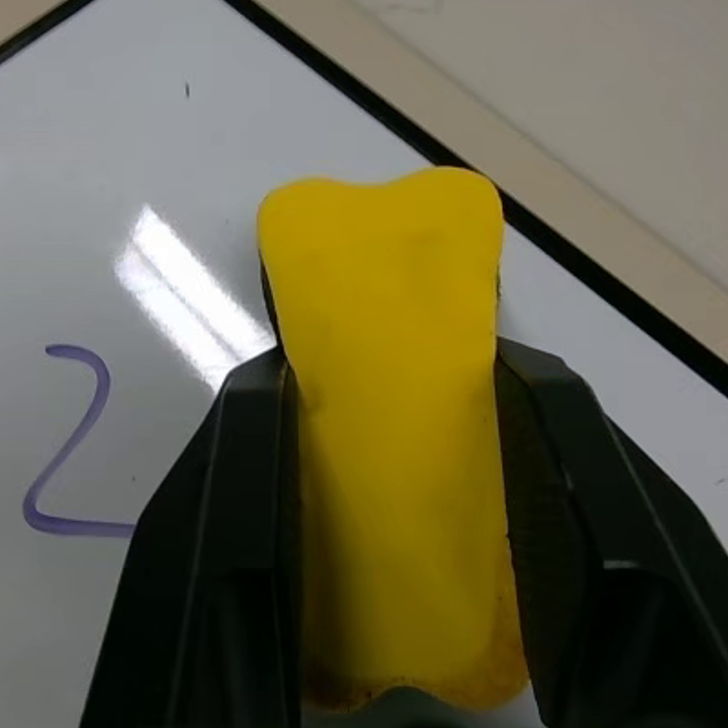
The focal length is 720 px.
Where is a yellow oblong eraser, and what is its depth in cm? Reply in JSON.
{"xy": [383, 270], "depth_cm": 9.8}
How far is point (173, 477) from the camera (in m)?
0.07
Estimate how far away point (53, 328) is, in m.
0.13
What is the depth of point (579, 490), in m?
0.07
